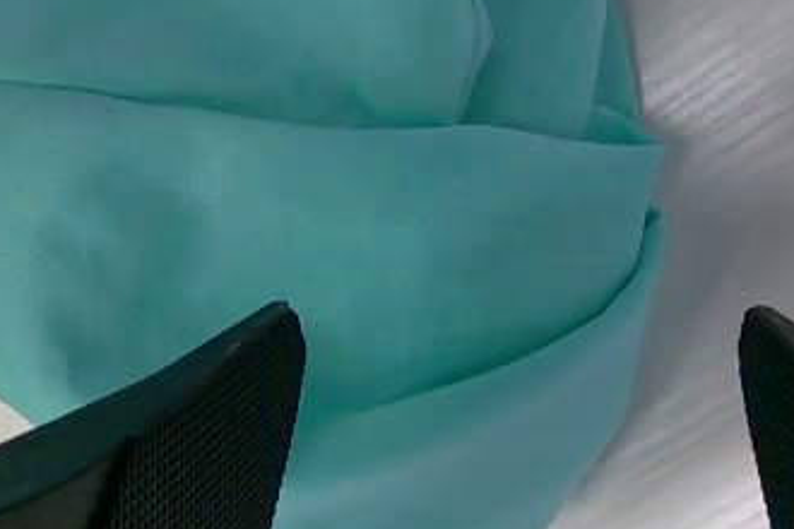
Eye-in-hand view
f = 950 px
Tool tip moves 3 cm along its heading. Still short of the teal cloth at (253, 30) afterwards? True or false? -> True.
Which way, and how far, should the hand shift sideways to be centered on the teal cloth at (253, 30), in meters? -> 0.055 m left.
